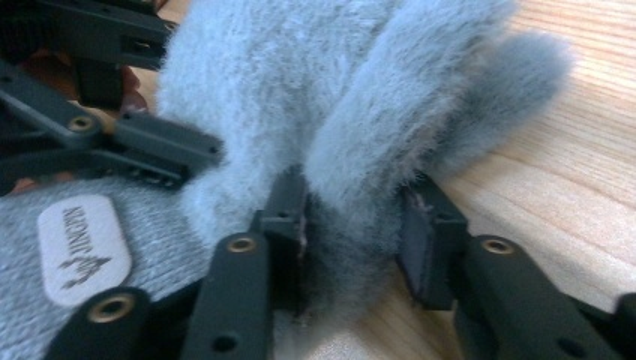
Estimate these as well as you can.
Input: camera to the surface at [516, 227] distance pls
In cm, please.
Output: 10.0
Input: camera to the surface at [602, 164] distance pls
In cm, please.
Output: 9.9
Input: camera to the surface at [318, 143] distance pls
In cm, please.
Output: 8.9
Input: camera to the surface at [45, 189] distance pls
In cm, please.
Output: 10.3
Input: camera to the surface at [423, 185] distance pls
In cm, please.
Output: 8.4
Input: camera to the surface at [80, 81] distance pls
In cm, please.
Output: 14.6
